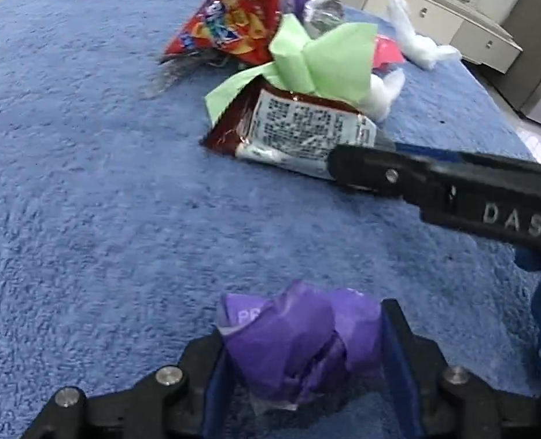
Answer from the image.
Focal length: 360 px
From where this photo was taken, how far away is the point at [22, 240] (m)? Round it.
Estimated at 0.13 m.
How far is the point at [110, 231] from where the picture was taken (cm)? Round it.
Somewhere near 14 cm.
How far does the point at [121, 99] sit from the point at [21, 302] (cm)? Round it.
I get 13 cm.
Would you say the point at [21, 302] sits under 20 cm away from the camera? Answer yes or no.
yes
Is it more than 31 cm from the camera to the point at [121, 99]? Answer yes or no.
no
